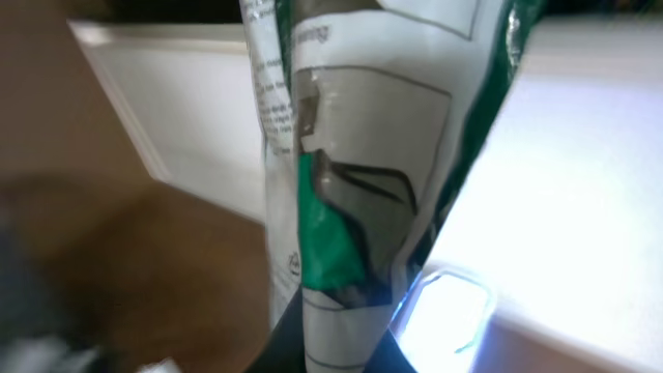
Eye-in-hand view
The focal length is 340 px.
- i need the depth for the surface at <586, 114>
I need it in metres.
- The camera is separated from the surface at <586, 114> by 0.300 metres.
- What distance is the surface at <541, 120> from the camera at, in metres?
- From the lens, the surface at <541, 120> is about 0.324 metres away.
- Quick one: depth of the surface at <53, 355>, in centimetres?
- The surface at <53, 355> appears at a camera distance of 28.8 centimetres.
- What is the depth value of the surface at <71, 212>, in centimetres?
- The range from the camera to the surface at <71, 212> is 79.3 centimetres.
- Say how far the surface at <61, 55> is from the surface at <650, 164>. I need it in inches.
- The surface at <61, 55> and the surface at <650, 164> sit about 39.5 inches from each other.
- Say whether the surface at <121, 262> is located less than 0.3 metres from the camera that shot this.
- No
